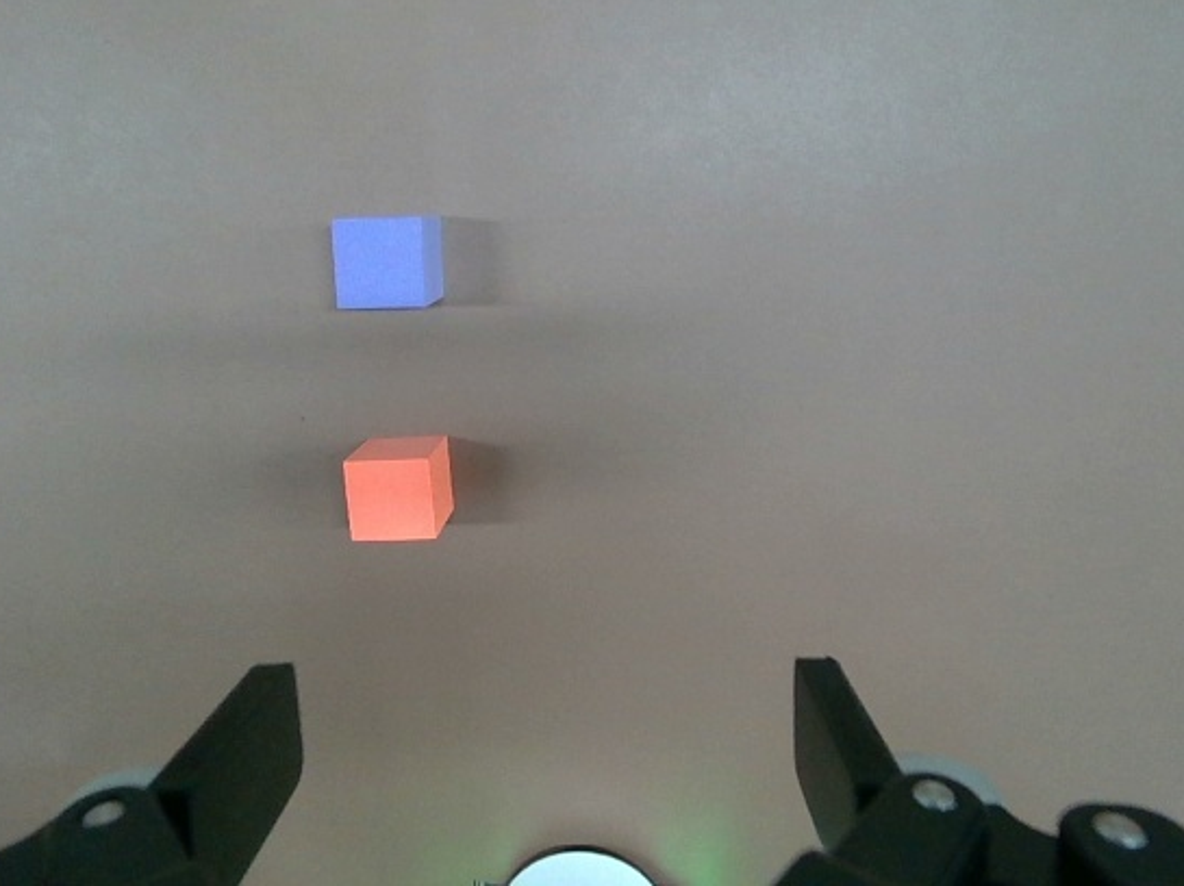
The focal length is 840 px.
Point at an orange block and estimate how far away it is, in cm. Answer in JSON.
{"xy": [396, 474], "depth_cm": 59.3}
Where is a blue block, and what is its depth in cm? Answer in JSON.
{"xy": [387, 257], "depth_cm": 56.0}
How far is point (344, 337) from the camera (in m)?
0.635
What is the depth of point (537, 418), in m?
0.642
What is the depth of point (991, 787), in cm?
69.1
